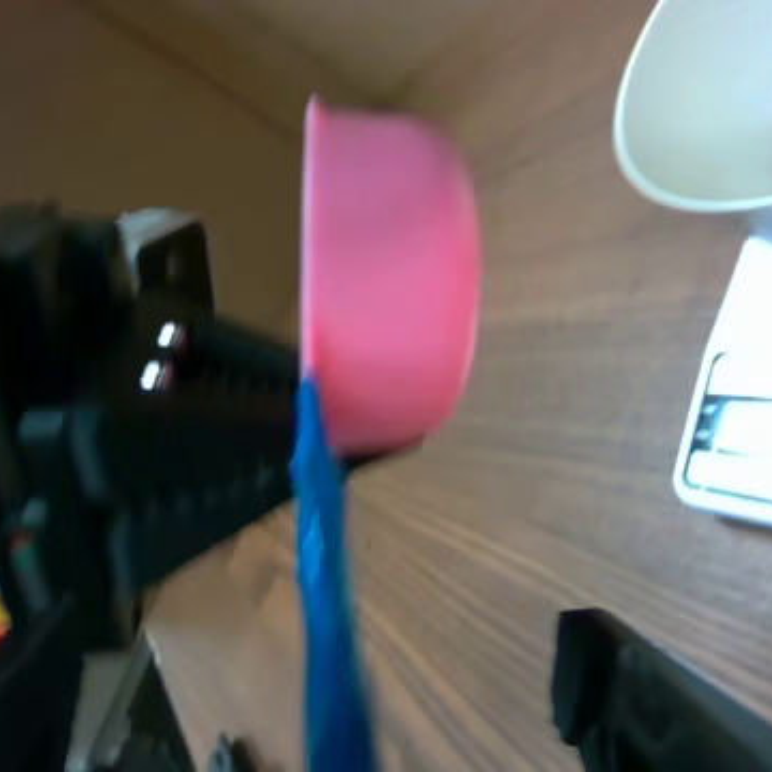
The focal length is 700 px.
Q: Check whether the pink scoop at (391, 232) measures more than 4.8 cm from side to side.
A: no
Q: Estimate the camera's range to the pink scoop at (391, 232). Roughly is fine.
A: The camera is 0.12 m from the pink scoop at (391, 232).
